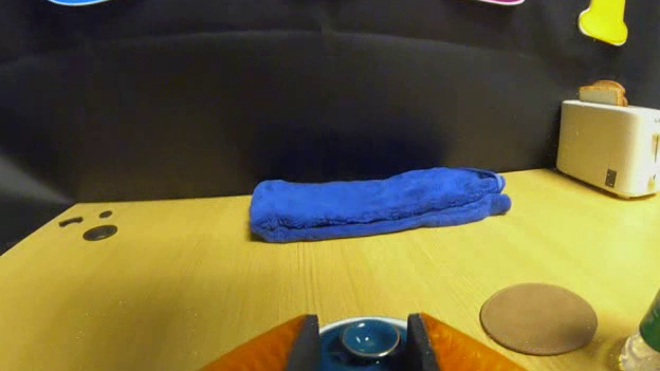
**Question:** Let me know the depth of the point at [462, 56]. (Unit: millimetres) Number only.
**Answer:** 441

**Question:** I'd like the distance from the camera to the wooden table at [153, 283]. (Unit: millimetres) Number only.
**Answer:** 295

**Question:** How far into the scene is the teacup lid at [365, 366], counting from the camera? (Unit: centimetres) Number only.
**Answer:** 12

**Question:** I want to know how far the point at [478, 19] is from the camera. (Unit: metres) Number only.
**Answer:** 0.41

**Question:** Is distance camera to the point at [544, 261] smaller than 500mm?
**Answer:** Yes

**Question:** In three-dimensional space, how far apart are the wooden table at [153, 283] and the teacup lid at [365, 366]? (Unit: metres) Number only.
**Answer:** 0.26

